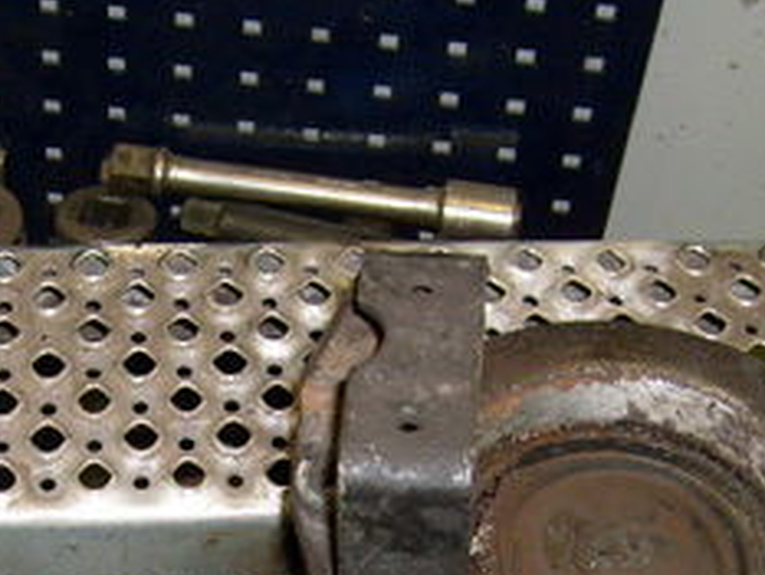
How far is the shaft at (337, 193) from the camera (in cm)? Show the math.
Opposite edges: (99, 170), (522, 217)
Real size ≈ 25.0 cm
Size in pixels = sqrt((522 - 99)^2 + (217 - 170)^2) = 426 px
Focal length ≈ 2130 px
Distance = focal length * real size / size in pixels = 2130 * 25.0 / 426 = 125.0 cm
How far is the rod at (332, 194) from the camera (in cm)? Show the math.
Opposite edges: (101, 171), (521, 218)
Real size ≈ 24.8 cm
Size in pixels = sqrt((521 - 101)^2 + (218 - 171)^2) = 423 px
Distance = focal length * real size / size in pixels = 2130 * 24.8 / 423 = 124.9 cm
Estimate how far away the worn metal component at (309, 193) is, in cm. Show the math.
Opposite edges: (102, 170), (520, 217)
Real size ≈ 24.7 cm
Size in pixels = sqrt((520 - 102)^2 + (217 - 170)^2) = 421 px
Distance = focal length * real size / size in pixels = 2130 * 24.7 / 421 = 125.0 cm
